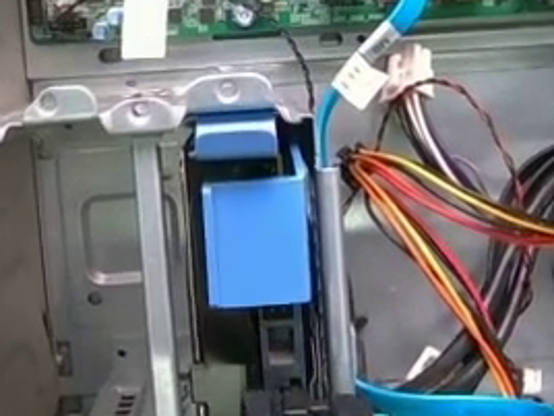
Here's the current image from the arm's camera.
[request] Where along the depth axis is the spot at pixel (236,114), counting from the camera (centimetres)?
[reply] That's 16.4 cm.
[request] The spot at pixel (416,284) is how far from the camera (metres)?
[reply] Estimated at 0.335 m.
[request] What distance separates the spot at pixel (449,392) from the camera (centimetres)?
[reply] I'd estimate 26.8 cm.
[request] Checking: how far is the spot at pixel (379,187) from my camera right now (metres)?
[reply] Close to 0.271 m.
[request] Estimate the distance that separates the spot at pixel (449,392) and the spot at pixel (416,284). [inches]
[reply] About 2.9 in, straight-line.
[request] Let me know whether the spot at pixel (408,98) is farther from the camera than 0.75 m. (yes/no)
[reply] no
